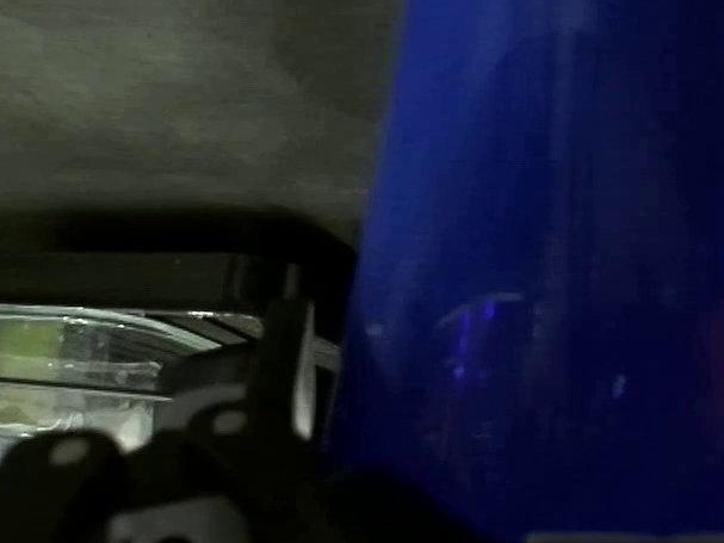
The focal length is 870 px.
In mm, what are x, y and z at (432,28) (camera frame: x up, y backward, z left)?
(41, -144, -12)

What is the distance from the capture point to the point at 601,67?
0.124 metres

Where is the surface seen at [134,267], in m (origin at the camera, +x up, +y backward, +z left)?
(0.002, -0.344, 0.088)

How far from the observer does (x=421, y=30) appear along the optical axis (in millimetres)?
147

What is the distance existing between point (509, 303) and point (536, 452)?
0.020 m

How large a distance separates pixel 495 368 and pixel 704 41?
0.059 metres

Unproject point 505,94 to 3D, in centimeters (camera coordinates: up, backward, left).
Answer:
(2.6, -12.8, -2.1)

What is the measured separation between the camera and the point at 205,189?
0.336 meters

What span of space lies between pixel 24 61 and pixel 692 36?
18.8cm

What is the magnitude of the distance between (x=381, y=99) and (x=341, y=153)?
4.5 centimetres

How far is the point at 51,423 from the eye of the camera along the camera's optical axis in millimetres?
352

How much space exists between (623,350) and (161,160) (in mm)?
229

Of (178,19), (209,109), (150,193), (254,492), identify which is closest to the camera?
(254,492)

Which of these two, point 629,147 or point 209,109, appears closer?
point 629,147

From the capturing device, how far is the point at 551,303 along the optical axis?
0.378ft

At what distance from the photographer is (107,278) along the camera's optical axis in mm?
345

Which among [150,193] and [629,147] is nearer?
[629,147]

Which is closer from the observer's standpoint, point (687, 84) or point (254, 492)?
point (254, 492)

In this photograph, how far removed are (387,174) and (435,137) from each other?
0.013 m

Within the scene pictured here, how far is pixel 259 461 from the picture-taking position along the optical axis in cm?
10.8

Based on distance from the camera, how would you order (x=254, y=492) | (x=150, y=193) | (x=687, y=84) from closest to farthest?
(x=254, y=492)
(x=687, y=84)
(x=150, y=193)

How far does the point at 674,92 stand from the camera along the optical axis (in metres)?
0.123

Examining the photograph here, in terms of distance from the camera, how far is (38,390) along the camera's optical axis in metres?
0.355
